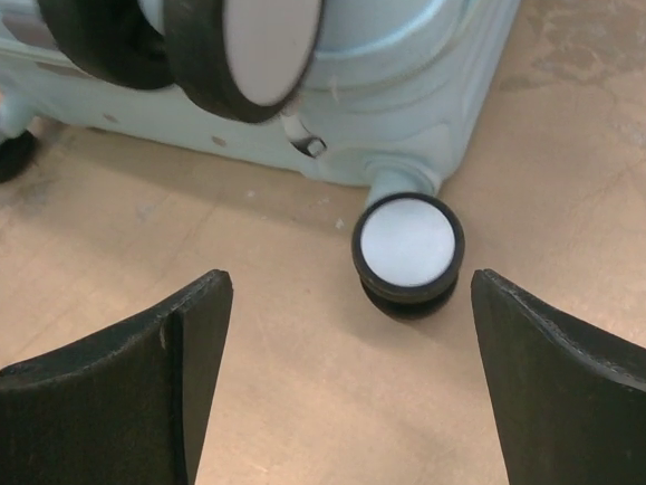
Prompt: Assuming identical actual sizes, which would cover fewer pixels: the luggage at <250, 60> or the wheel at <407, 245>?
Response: The wheel.

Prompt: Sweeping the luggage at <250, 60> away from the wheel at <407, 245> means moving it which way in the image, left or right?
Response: Left.

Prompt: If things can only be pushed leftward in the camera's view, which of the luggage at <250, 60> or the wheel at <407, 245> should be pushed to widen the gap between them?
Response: The luggage.

